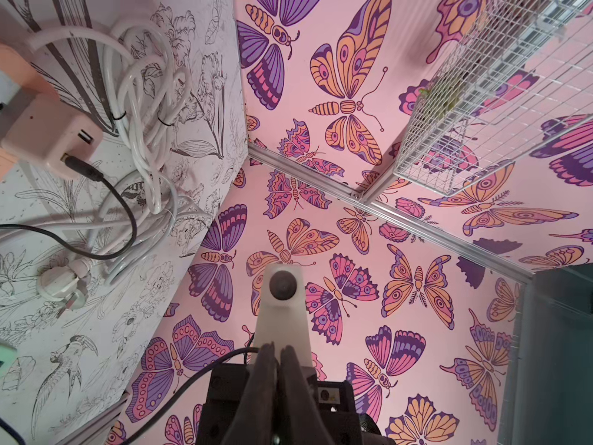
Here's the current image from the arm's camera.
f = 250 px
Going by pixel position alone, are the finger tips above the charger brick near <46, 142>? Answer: no
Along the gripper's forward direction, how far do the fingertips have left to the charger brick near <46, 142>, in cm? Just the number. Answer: 9.4
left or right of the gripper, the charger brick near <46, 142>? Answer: left
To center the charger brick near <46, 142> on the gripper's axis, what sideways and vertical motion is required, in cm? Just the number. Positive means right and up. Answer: (-14.3, 5.8)
